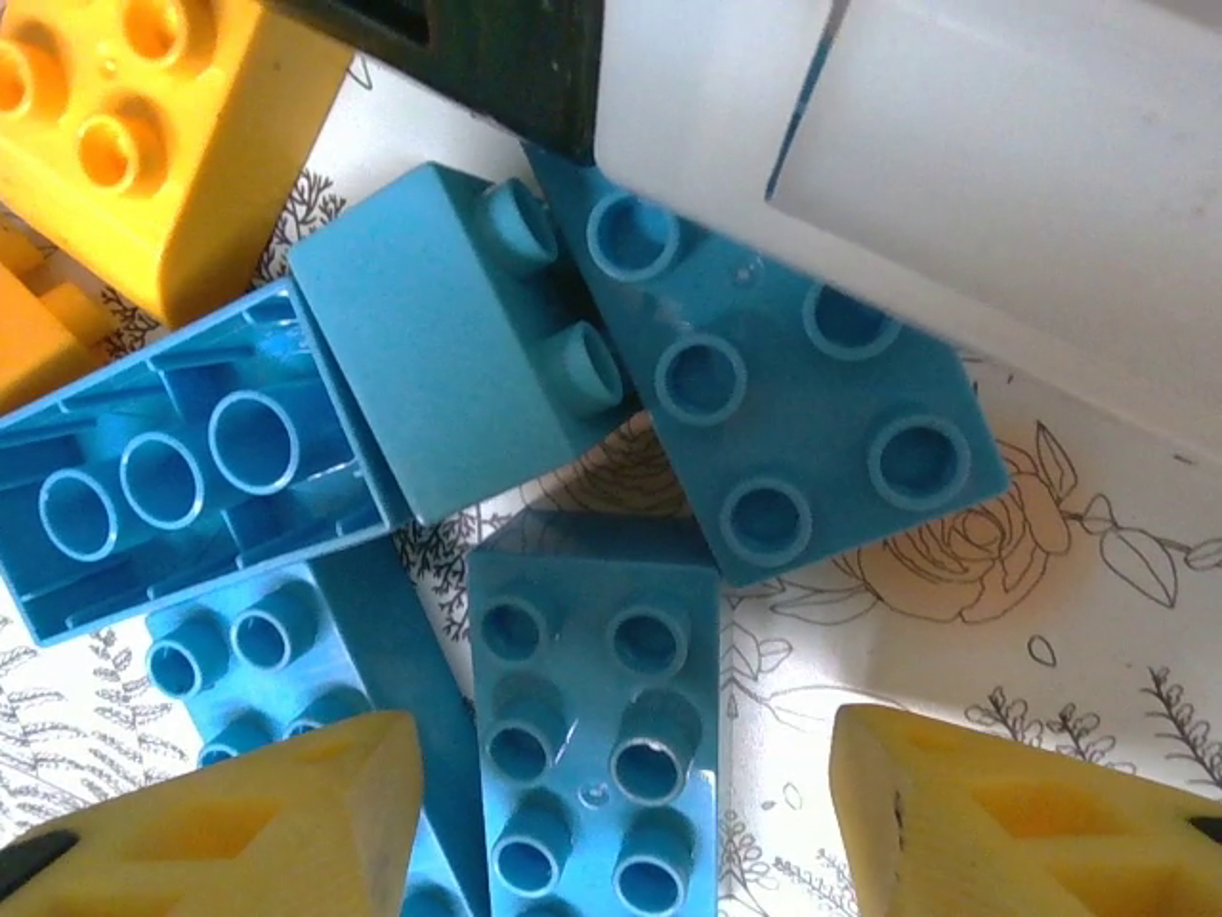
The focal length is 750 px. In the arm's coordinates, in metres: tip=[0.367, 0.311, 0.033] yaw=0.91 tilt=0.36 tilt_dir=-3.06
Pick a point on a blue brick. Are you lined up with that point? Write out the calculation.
Blue brick: pixel (596, 734)
Spot straight below the gripper: (626, 742)
Error right in the picture: about -0.003 m
Error up in the picture: about 0.002 m
Picture right, in the arm's axes = (cos(yaw), sin(yaw)) = (cos(0.91), sin(0.91)) = (0.614, 0.790)
Picture up, in the arm's axes = (-sin(yaw), cos(yaw)) = (-0.790, 0.614)
Move = error right * picture right + error up * picture up = -0.003 * (0.614, 0.790) + 0.002 * (-0.790, 0.614) = (-0.003, -0.001) m
Goal = tip + move = (0.367, 0.311) + (-0.003, -0.001) = (0.364, 0.310) m
Distance to move = sqrt((-0.003)^2 + (-0.001)^2) = 0.003 m
Lined up (within 0.02 m)? 0.003 < 0.02, so yes
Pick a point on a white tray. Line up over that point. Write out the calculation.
White tray: pixel (953, 155)
Spot straight below the gripper: (626, 742)
Error right in the picture: about 0.030 m
Error up in the picture: about 0.063 m
Picture right, in the arm's axes = (cos(yaw), sin(yaw)) = (cos(0.91), sin(0.91)) = (0.614, 0.790)
Picture up, in the arm's axes = (-sin(yaw), cos(yaw)) = (-0.790, 0.614)
Move = error right * picture right + error up * picture up = 0.030 * (0.614, 0.790) + 0.063 * (-0.790, 0.614) = (-0.031, 0.062) m
Goal = tip + move = (0.367, 0.311) + (-0.031, 0.062) = (0.336, 0.373) m
Distance to move = sqrt((-0.031)^2 + 0.062^2) = 0.069 m
Lined up before moving (within 0.02 m)? 0.069 >= 0.02, so no
